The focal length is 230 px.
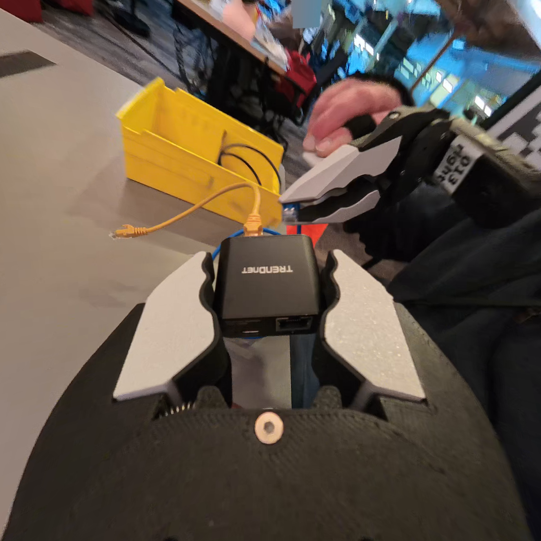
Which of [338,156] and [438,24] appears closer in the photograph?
[338,156]

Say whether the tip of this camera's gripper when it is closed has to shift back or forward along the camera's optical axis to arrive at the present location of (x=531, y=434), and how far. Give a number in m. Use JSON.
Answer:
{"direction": "forward", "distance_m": 0.048}

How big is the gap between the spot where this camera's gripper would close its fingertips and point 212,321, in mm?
72

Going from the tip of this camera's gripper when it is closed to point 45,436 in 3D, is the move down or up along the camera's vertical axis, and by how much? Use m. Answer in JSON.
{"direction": "down", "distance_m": 0.048}

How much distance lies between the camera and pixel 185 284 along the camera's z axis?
3.85 inches

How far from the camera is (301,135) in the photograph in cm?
353.8

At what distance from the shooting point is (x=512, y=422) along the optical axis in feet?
0.662

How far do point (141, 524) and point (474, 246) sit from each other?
41.8cm

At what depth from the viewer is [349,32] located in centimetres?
426.8

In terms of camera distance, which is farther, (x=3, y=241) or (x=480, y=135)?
(x=3, y=241)

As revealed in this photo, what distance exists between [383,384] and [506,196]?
7.45 inches

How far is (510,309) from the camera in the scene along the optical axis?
0.248 m

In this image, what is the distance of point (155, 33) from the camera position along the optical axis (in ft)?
9.687

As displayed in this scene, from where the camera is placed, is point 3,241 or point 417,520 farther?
point 3,241

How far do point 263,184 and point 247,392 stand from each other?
1.581 feet

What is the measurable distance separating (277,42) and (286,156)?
4.080ft

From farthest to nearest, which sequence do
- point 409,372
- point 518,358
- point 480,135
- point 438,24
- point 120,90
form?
point 438,24 > point 120,90 > point 518,358 > point 480,135 > point 409,372

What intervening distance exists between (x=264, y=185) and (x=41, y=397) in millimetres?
545

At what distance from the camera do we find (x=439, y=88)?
476.4 cm

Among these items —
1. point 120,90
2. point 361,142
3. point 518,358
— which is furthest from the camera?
point 120,90

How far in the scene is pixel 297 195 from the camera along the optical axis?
0.166 m

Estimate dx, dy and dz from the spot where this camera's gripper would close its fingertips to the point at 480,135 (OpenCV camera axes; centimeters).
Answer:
(17.0, -9.9, 4.1)

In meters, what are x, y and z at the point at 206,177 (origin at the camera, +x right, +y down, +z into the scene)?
(-0.108, -0.157, 0.385)

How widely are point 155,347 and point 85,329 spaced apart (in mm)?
243

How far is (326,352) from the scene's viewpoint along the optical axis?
0.069m

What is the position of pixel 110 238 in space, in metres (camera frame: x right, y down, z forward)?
(-0.225, -0.045, 0.318)

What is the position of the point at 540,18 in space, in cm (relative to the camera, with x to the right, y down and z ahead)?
(342.0, -319.8, 287.7)
